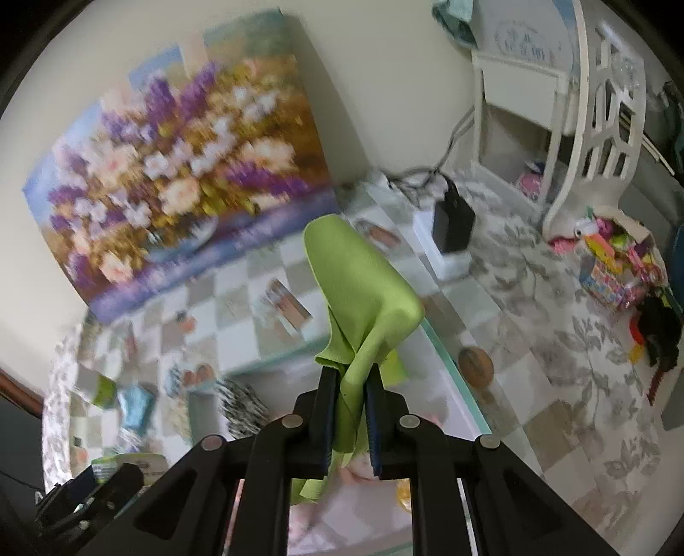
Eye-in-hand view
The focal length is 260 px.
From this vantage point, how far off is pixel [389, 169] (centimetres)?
The depth is 50.3 centimetres.
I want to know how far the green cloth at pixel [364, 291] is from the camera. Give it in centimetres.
Approximately 12.8 centimetres.
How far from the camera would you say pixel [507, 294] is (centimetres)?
Maybe 31.1 centimetres.
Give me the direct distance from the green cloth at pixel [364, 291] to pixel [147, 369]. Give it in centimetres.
About 41.4 centimetres apart.
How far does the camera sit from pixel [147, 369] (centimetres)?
Around 33.4 centimetres.
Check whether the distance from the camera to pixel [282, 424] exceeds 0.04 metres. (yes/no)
Yes
